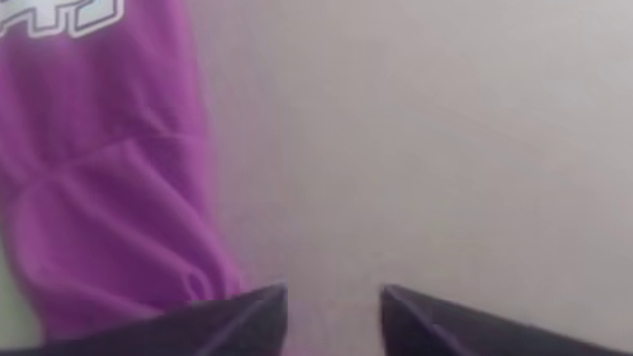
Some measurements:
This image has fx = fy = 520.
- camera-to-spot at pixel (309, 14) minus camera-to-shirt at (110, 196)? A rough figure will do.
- Around 8 centimeters deeper.
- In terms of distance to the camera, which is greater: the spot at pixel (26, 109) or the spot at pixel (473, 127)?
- The spot at pixel (473, 127), it's more distant.
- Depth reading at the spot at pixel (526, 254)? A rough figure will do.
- I'd estimate 23 centimeters.
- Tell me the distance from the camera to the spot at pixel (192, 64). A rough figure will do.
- Looks like 23 centimeters.
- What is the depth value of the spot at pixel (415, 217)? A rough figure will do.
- It's 24 centimeters away.
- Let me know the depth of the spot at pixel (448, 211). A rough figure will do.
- I'd say 24 centimeters.
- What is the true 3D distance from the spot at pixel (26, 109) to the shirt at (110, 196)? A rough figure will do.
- The distance is about 6 centimeters.
